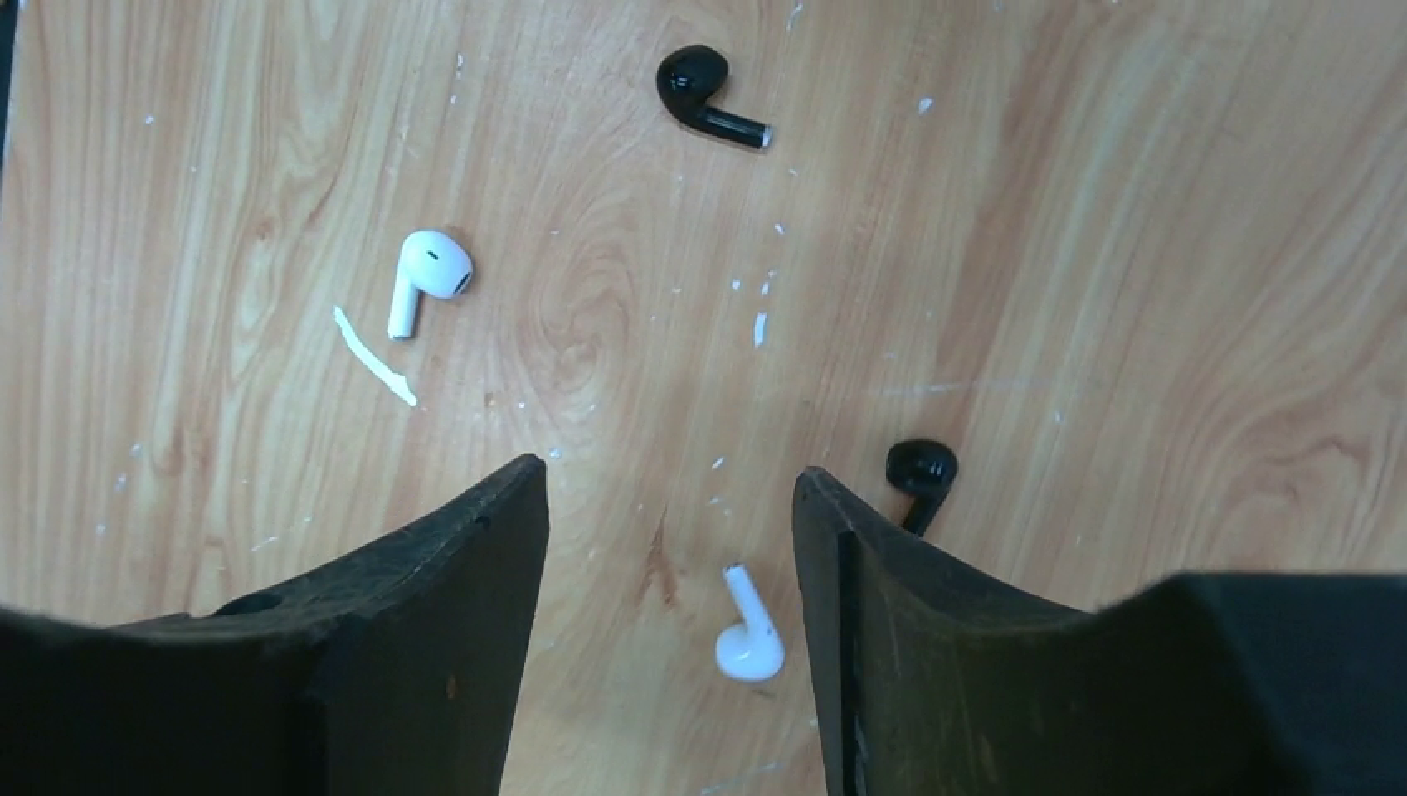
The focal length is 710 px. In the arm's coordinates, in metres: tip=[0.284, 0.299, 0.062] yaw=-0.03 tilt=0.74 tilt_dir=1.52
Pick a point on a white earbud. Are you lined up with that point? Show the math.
White earbud: pixel (437, 266)
Going straight down, the gripper lands at: (675, 435)
Error right in the picture ≈ -0.060 m
Error up in the picture ≈ 0.047 m
Picture right, in the arm's axes = (cos(yaw), sin(yaw)) = (cos(-0.03), sin(-0.03)) = (1.000, -0.030)
Picture up, in the arm's axes = (-sin(yaw), cos(yaw)) = (0.030, 1.000)
Move = error right * picture right + error up * picture up = -0.060 * (1.000, -0.030) + 0.047 * (0.030, 1.000) = (-0.059, 0.049) m
Target = tip + move = (0.284, 0.299) + (-0.059, 0.049) = (0.225, 0.348) m
Distance to move = sqrt((-0.059)^2 + 0.049^2) = 0.077 m
Lined up (within 0.02 m)? 0.077 >= 0.02, so no
